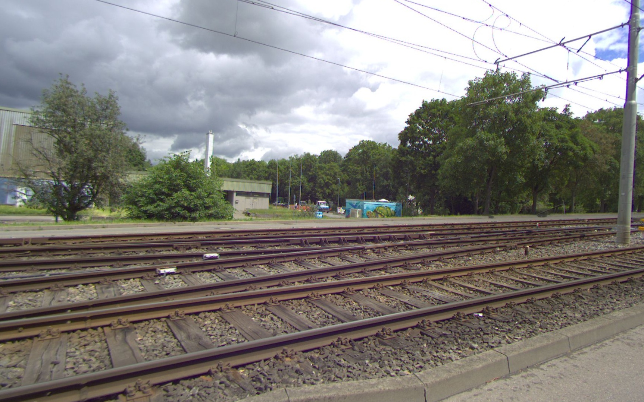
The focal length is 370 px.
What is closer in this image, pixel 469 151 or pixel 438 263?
pixel 438 263

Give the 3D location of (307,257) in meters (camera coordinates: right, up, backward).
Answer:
(-0.32, -1.17, -7.92)

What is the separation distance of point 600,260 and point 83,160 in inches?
826

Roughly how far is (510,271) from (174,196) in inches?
500

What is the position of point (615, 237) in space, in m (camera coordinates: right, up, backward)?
(10.22, -1.24, -12.91)

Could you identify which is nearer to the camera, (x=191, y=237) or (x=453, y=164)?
(x=191, y=237)

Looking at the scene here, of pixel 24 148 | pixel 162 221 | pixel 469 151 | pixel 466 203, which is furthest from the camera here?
pixel 466 203

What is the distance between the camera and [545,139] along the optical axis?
28890 millimetres

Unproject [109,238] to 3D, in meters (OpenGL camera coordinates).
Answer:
(-5.50, -0.94, -9.45)

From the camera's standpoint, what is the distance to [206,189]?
16739mm

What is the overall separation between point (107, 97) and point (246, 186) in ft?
115

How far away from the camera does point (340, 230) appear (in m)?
11.8

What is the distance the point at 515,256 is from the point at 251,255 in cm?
621

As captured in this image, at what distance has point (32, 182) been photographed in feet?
60.9

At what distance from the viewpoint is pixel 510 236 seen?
39.7ft

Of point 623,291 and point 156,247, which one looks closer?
point 623,291

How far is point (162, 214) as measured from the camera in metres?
15.0

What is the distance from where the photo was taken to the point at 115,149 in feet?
65.0

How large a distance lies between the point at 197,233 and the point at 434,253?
21.7ft

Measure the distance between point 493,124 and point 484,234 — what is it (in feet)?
70.8

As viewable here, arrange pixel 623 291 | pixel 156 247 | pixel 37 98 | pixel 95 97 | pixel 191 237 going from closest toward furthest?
pixel 623 291, pixel 156 247, pixel 191 237, pixel 37 98, pixel 95 97

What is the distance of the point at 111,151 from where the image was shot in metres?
18.9

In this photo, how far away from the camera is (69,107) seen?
18.4m
